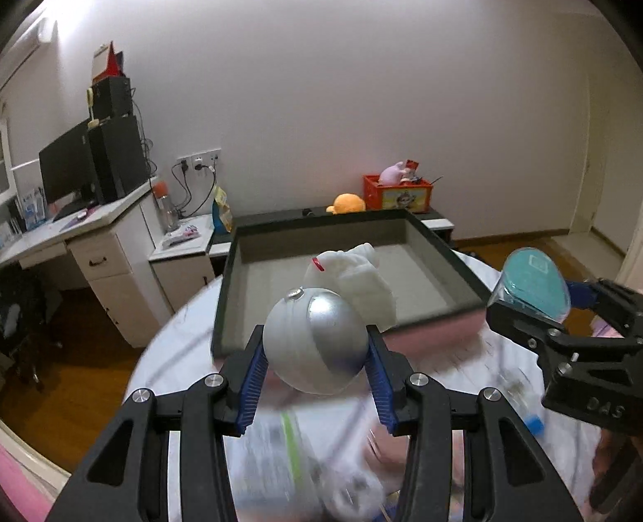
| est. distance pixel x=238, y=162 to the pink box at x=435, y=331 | 1.225m. |
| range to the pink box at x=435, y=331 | 0.214m. |
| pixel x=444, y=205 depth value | 1.510m. |
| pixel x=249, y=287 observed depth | 0.333m. |
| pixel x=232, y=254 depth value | 0.319m. |
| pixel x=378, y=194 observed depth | 1.171m. |
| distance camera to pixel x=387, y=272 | 0.349m. |
